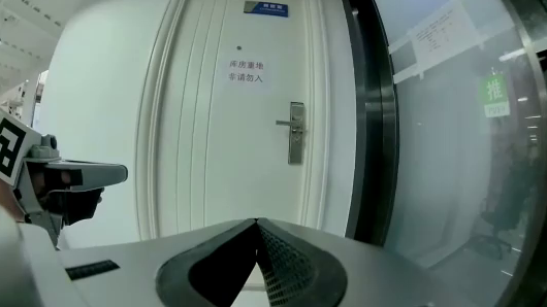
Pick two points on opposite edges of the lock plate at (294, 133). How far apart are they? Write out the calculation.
True size ~ 32.9 cm
Edge pixels: (291, 103), (291, 164)
Size in pixels = 164 - 103 = 61 px
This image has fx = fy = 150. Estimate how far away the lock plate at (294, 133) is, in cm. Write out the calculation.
Distance from the camera = focal length * true size / size in pixels = 150 * 32.9 / 61 = 80.9 cm
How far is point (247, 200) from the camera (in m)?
0.793
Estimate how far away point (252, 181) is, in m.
0.799
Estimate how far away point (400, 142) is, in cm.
61.4
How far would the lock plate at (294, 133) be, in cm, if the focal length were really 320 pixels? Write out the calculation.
Distance from the camera = focal length * true size / size in pixels = 320 * 32.9 / 61 = 172.6 cm
